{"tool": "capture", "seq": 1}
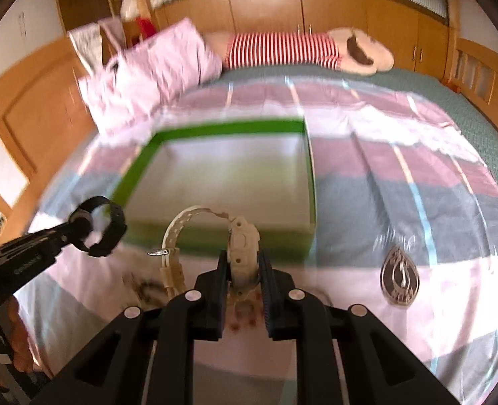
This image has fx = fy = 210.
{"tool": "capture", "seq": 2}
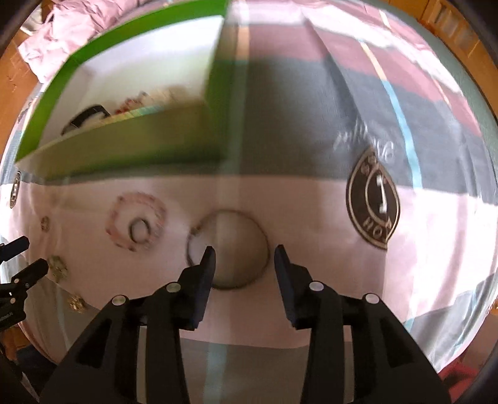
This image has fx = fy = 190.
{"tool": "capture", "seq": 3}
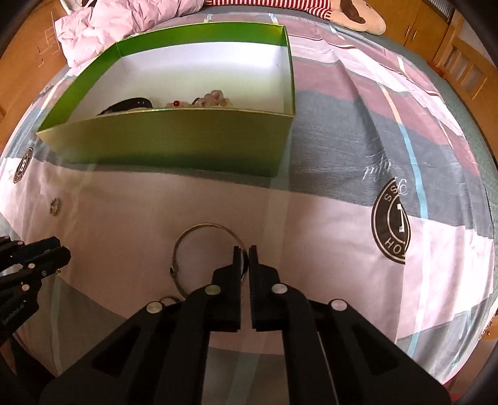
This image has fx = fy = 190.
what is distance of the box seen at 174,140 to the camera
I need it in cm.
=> about 12.8 centimetres
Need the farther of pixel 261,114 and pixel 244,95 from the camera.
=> pixel 244,95
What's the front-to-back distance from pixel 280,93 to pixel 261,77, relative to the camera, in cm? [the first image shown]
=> about 12.8 centimetres
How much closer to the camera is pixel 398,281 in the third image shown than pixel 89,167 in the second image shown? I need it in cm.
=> 2.1 centimetres
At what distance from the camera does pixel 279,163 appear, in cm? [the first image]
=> about 34.5 centimetres
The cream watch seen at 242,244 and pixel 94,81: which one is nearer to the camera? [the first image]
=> the cream watch seen at 242,244
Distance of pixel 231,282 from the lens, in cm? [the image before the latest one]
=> about 12.9 centimetres
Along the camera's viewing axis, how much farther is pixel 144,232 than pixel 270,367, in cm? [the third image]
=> about 3.7 centimetres
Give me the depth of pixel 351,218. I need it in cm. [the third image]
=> about 15.1 centimetres
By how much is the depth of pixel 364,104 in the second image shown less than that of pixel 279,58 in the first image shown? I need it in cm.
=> 60.7 centimetres
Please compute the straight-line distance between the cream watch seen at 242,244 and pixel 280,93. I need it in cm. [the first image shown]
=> about 55.8 centimetres
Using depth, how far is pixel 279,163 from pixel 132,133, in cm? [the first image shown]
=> about 47.5 centimetres
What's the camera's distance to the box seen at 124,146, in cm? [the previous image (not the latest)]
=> about 11.2 centimetres
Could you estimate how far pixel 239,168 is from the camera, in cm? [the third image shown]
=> about 15.6 centimetres
